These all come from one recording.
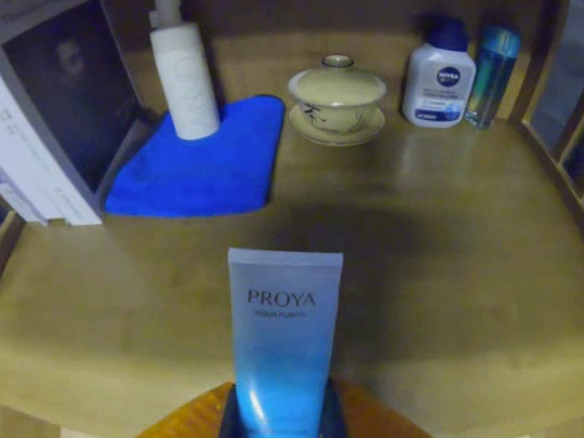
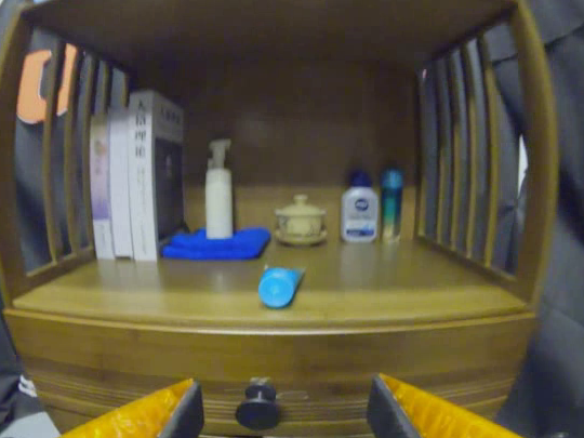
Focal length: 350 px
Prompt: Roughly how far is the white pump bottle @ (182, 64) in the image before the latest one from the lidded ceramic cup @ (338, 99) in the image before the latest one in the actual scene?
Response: I'd say 0.133 metres.

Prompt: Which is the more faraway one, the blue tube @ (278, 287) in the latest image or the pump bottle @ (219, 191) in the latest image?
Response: It's the pump bottle.

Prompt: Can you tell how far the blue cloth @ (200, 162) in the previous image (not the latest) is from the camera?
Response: It's roughly 0.281 metres from the lens.

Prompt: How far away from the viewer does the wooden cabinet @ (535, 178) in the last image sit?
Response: Roughly 0.274 metres.

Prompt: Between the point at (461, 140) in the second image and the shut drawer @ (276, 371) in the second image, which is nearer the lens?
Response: The nearer one is the shut drawer @ (276, 371) in the second image.

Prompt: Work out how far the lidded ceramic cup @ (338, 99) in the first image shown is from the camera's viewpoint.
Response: Approximately 0.257 metres.

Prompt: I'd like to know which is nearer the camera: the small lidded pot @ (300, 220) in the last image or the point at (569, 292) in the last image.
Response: The small lidded pot @ (300, 220) in the last image, it seems.

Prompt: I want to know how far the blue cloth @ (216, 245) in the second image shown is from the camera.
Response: Approximately 0.476 metres.

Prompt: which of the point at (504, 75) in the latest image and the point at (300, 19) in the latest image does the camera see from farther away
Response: Farther: the point at (504, 75) in the latest image

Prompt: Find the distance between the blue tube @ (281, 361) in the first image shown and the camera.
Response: Around 0.115 metres.

